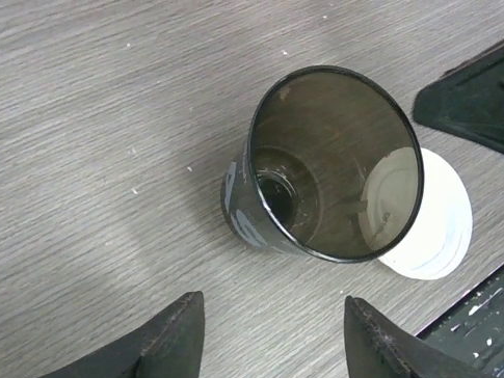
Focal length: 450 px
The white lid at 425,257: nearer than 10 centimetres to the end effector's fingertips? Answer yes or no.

No

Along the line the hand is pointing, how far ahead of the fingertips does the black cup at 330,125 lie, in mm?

117

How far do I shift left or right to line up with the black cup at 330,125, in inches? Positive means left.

-1.1

